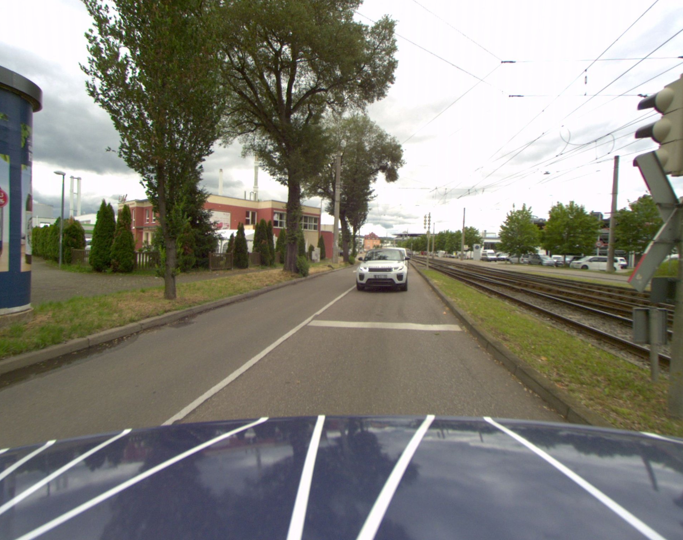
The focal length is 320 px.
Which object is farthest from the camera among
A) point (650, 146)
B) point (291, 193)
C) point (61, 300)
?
point (291, 193)

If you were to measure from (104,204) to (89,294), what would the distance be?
22.8ft

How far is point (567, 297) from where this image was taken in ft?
45.2

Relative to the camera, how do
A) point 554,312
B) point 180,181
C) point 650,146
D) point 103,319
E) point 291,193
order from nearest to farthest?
1. point 650,146
2. point 103,319
3. point 180,181
4. point 554,312
5. point 291,193

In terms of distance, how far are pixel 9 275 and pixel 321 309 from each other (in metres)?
6.48

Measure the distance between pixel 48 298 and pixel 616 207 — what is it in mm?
42129

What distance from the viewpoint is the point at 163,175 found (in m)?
7.55

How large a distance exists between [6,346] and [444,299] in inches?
382

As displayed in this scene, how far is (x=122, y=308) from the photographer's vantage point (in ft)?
24.1

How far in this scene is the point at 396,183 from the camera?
111ft

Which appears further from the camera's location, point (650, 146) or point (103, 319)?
point (103, 319)

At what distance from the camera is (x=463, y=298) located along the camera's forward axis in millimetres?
10108

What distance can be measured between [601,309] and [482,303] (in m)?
3.97

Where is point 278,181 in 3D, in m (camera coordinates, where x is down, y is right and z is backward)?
(-4.30, -3.10, -15.35)

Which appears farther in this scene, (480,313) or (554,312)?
(554,312)

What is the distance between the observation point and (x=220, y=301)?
9.38m

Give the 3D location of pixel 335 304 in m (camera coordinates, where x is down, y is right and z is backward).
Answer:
(1.06, -0.22, -10.07)

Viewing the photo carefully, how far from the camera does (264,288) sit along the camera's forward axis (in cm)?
1256

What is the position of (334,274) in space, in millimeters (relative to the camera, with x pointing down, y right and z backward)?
(288, -529, -21312)

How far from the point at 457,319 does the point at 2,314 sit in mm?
8383

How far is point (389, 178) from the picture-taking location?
35139 millimetres

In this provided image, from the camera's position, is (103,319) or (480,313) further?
(480,313)

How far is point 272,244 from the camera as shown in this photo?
24087 mm
